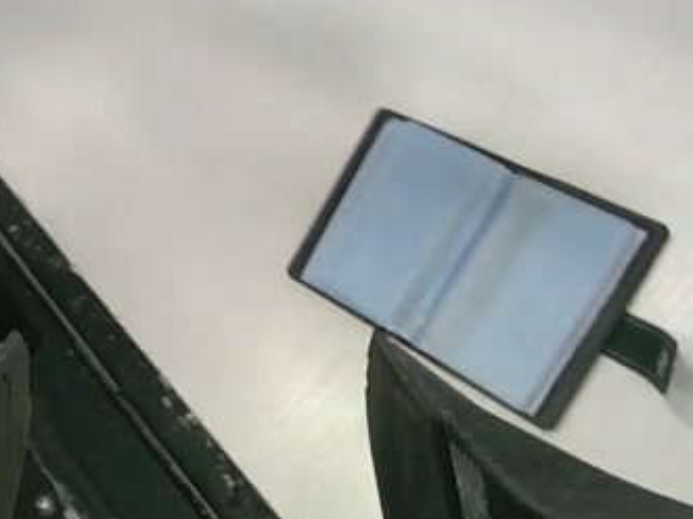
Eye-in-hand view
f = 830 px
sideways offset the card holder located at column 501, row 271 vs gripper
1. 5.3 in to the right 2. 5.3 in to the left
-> 1. 5.3 in to the right
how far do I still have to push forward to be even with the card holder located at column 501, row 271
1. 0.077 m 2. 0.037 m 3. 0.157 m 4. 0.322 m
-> 3. 0.157 m
